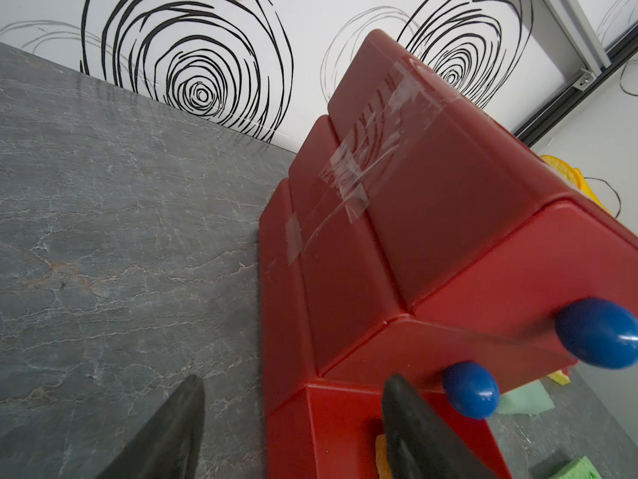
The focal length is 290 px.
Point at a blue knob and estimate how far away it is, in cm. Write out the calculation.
Pixel: (603, 334)
Edges: (587, 362), (616, 304)
Apparent size = √((616 - 587)² + (362 - 304)²) = 65 px
Actual size ≈ 2.8 cm
Distance from the camera = focal length · actual size / apparent size = 290 · 2.8 / 65 = 12.5 cm
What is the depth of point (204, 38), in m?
0.437
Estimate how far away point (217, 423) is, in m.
0.203
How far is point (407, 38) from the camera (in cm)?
52.9
